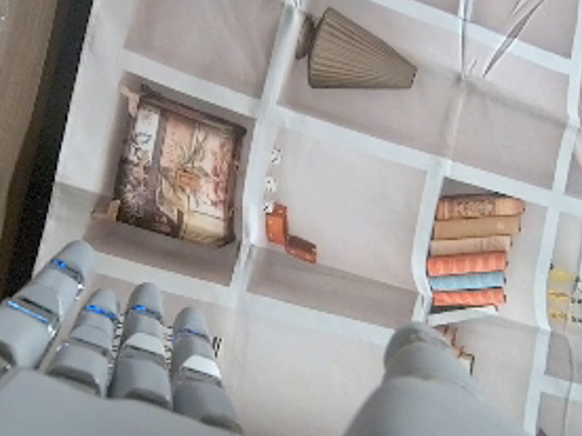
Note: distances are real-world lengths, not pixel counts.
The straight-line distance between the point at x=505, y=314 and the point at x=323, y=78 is 0.318 meters.
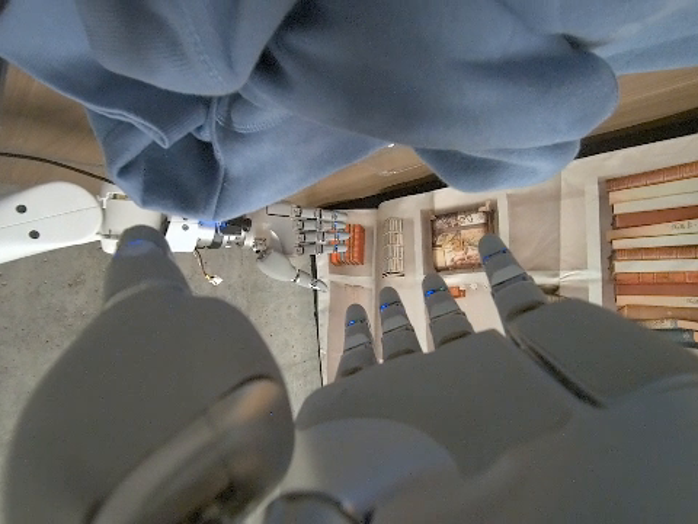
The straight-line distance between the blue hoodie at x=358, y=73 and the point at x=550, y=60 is 0.082 meters.
